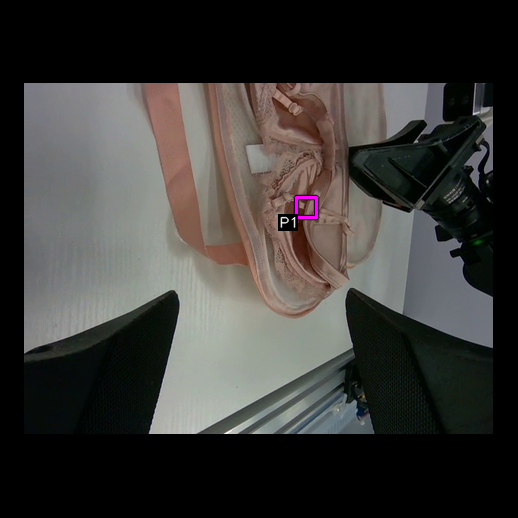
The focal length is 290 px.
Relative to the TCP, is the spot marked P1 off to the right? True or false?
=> true
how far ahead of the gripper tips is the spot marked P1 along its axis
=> 12.5 cm
